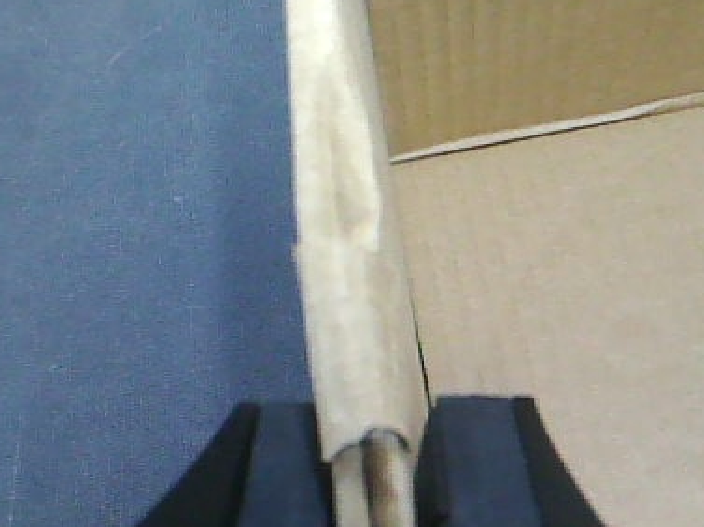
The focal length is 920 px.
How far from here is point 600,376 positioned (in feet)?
0.951

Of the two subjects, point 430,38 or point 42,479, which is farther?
point 42,479

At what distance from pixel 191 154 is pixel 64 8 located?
0.583ft

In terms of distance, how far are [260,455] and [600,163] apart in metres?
0.255

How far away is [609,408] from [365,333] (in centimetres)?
20.9

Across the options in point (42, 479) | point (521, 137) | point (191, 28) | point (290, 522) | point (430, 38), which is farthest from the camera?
point (191, 28)

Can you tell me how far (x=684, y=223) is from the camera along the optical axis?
31.2cm

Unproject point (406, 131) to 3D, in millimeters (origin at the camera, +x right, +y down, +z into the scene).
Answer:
(20, -47, 329)

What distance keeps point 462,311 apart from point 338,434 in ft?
0.723

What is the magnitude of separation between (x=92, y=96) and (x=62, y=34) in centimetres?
6.7

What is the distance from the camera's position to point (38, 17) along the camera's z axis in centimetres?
64.9

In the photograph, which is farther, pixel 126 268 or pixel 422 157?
pixel 126 268

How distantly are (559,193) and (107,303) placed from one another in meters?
0.291

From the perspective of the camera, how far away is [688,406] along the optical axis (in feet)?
0.933

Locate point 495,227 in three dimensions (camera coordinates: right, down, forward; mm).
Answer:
(49, -12, 315)

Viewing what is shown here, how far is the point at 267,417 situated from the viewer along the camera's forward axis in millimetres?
99

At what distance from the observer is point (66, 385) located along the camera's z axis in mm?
495

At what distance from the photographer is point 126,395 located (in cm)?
48.8

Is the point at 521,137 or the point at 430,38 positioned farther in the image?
the point at 521,137

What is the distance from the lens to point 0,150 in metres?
0.588

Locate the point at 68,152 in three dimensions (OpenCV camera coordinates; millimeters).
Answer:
(-177, -70, 580)

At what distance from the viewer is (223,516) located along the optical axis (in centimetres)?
8.3

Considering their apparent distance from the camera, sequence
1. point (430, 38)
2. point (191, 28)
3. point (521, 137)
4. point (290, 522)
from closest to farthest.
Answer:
point (290, 522), point (430, 38), point (521, 137), point (191, 28)
